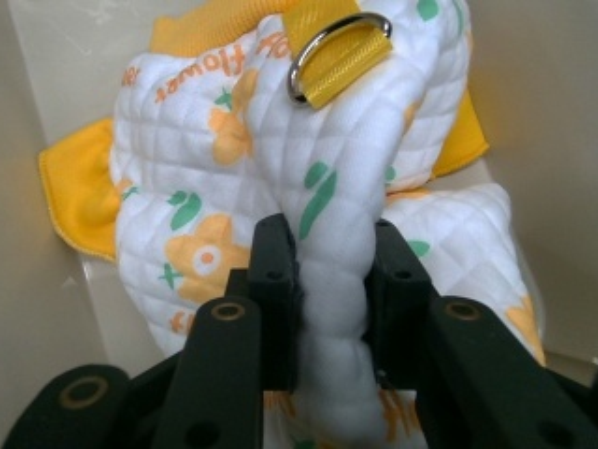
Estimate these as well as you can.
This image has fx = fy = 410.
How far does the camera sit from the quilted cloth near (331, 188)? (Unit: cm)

8.0 cm

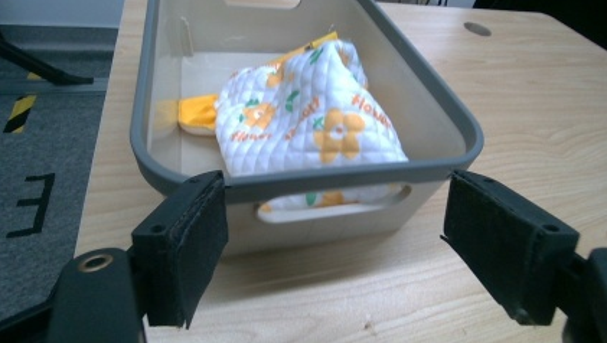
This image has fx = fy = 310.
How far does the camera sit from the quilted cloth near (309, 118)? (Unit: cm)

18.0 cm

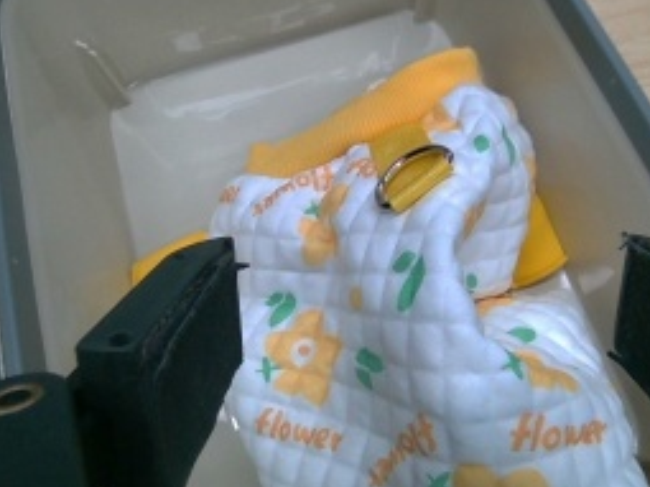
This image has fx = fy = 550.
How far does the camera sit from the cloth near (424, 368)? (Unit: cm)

13.2 cm

